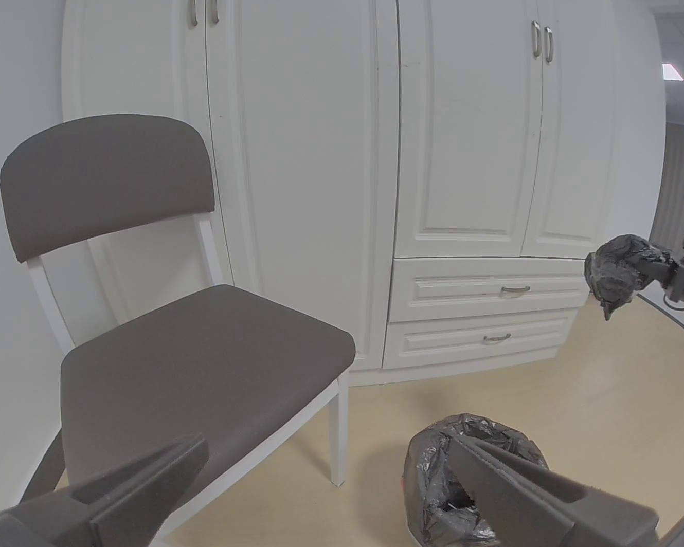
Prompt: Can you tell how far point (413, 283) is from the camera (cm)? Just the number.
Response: 69.0

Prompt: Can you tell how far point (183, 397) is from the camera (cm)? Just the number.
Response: 25.0

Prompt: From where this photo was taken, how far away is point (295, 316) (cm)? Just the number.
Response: 41.9

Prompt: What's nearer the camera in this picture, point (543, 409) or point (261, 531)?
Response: point (261, 531)

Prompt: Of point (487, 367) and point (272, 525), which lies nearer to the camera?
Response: point (272, 525)

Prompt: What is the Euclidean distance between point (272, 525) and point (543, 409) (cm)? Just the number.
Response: 88.5

